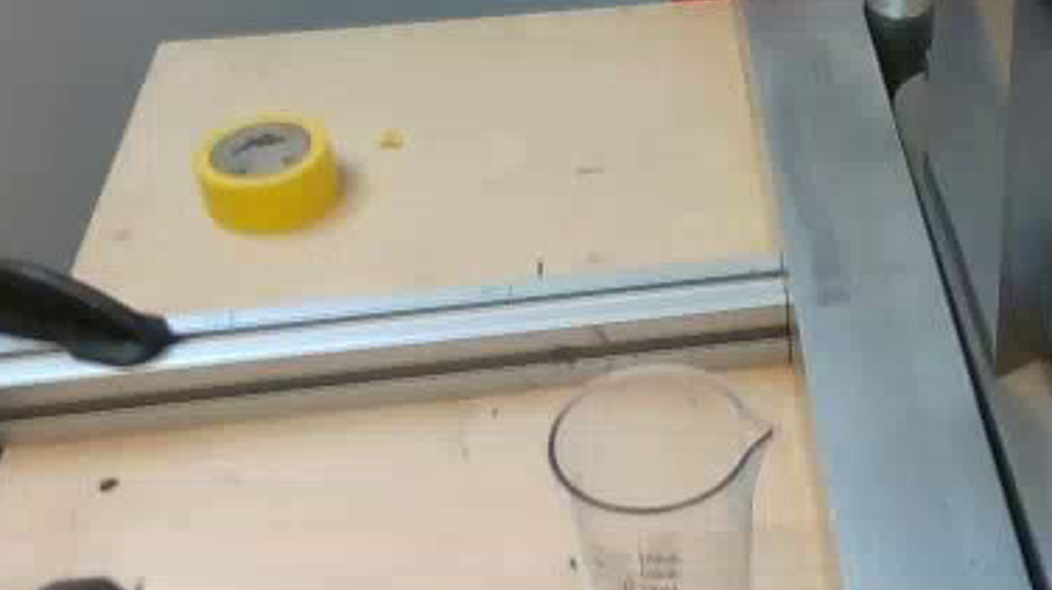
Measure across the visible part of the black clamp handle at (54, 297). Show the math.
Real size ≈ 2.7 cm
Edge pixels: (47, 342), (59, 273)
Size in pixels = √((59 − 47)² + (342 − 273)²) = 70 px
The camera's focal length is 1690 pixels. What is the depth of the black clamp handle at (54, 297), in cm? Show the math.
Distance = focal length × real size ÷ size in pixels = 1690 × 2.7 ÷ 70 = 65.2 cm
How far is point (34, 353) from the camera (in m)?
0.623
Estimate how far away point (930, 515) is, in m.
0.492
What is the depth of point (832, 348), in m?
0.553
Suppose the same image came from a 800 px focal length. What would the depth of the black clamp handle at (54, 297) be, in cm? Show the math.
Distance = focal length × real size ÷ size in pixels = 800 × 2.7 ÷ 70 = 30.9 cm
